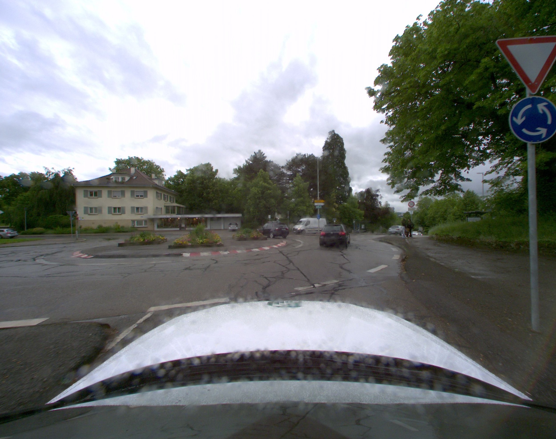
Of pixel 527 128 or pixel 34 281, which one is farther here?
pixel 34 281

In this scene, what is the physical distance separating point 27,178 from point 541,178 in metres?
113

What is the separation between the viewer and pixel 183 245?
41.0 feet

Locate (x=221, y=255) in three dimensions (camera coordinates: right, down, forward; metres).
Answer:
(-2.70, 1.71, 10.35)

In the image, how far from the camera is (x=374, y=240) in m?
17.2

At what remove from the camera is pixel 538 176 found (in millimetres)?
10921

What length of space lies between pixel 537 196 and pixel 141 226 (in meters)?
51.9

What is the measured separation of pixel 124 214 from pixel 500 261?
51780 millimetres

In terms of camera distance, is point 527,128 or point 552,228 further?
point 552,228

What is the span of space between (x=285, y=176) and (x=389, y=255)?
4386 centimetres

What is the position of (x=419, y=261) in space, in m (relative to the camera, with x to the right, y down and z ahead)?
(5.00, 1.45, 7.54)

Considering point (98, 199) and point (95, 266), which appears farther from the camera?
point (98, 199)

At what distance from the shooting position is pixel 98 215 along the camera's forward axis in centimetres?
4203

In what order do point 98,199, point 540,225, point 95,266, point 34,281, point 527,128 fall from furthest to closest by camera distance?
point 98,199, point 540,225, point 95,266, point 34,281, point 527,128

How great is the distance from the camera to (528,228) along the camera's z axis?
9016 millimetres

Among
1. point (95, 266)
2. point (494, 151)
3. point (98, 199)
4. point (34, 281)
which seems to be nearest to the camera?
point (34, 281)

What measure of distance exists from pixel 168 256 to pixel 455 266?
1133cm

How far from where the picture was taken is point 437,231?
48.0ft

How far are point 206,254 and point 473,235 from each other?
1377 centimetres

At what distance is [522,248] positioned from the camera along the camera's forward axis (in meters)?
8.55

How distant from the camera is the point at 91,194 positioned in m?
42.4

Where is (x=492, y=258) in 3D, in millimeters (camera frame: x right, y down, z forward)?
(7662, 1384, 7542)

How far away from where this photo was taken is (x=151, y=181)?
159ft
